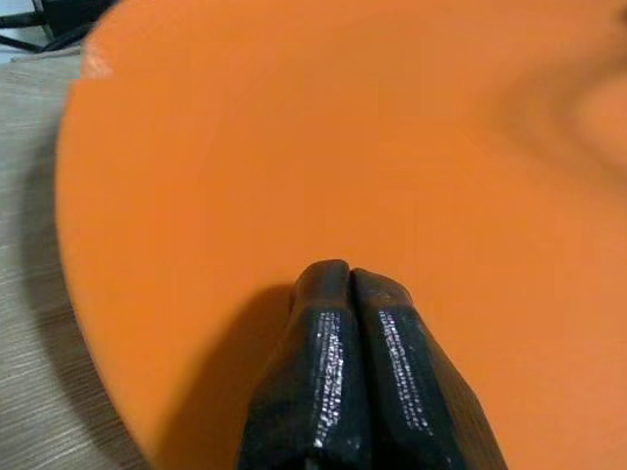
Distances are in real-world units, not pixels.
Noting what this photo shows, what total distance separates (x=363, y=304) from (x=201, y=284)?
4.3 centimetres

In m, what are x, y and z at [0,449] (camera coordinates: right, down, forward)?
(-0.068, 0.046, 0.099)

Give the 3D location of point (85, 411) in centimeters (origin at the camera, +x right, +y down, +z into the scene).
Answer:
(-5.0, 3.9, 10.2)

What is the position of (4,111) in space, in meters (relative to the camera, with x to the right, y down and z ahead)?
(-0.146, -0.058, 0.221)

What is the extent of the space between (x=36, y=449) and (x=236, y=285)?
5.4 cm

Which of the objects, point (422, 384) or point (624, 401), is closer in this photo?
point (422, 384)

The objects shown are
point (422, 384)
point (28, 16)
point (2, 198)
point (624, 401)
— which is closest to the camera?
point (422, 384)

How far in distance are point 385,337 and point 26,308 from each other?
110 millimetres

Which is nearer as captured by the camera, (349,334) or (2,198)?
(349,334)

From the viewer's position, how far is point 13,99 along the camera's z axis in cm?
22.7

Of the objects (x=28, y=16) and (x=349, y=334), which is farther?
(x=28, y=16)

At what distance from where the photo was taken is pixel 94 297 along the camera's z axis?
0.346 ft

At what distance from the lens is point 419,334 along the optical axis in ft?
0.231

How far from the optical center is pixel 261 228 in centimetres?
11.7

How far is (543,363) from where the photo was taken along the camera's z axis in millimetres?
95

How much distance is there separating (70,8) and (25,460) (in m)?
0.322

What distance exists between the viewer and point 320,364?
0.062m

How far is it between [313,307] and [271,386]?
14 mm

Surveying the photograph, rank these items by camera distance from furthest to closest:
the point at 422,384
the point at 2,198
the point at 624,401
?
1. the point at 2,198
2. the point at 624,401
3. the point at 422,384

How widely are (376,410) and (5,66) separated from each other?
27.2cm

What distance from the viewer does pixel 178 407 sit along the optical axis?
87 millimetres

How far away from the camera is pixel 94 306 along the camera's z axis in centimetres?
10.4

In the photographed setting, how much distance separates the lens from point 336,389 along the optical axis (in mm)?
60
